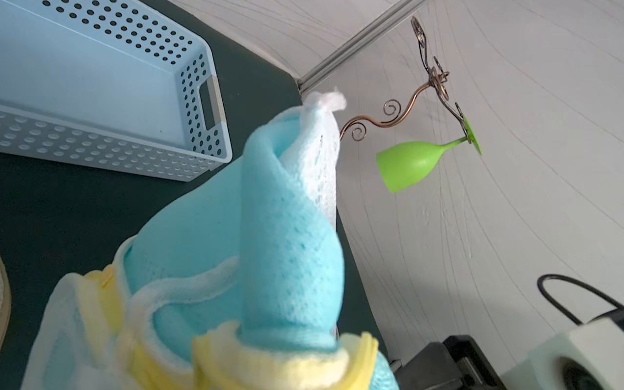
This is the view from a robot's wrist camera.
I need to know which of the spot at column 45, row 248 and the spot at column 240, row 36 is farther from the camera. Tell me briefly.
=> Looks like the spot at column 240, row 36.
Can you tell me which is farther away, the spot at column 22, row 123 or the spot at column 445, row 186? Tell me briefly.
=> The spot at column 445, row 186, it's more distant.
camera to the spot at column 537, row 119 distance pls
No need to be exact. Tell me briefly.
=> It's roughly 69 cm from the lens.
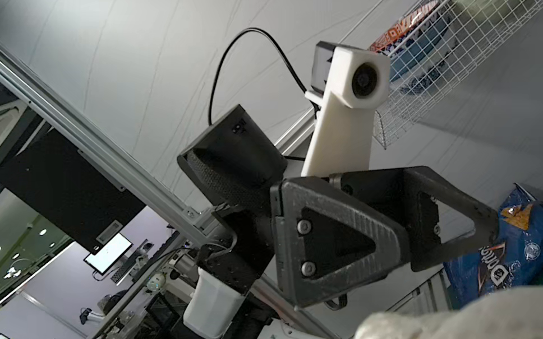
I need to know which of the spot at column 298, row 213 and the spot at column 316, row 12 is farther from the camera. Tell me briefly.
=> Looks like the spot at column 316, row 12.
Can you tell me which is farther away, the spot at column 61, row 199 or the spot at column 129, row 41? Tell me briefly.
=> The spot at column 61, row 199, it's more distant.
camera to the spot at column 233, row 83 distance pls
No need to be exact. Tell me briefly.
=> It's roughly 67 cm from the lens.
